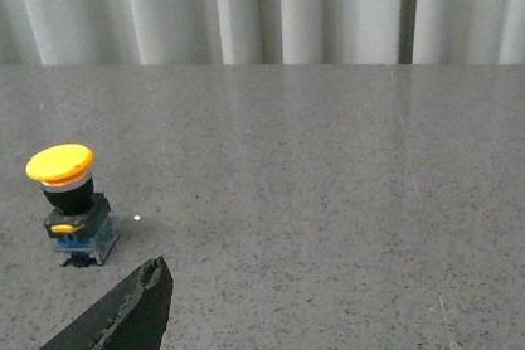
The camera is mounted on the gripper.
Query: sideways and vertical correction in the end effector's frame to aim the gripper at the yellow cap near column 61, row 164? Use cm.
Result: It's 16 cm to the left and 8 cm down in the gripper's frame.
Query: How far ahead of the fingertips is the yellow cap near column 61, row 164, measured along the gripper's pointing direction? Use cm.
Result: The yellow cap near column 61, row 164: 18 cm.
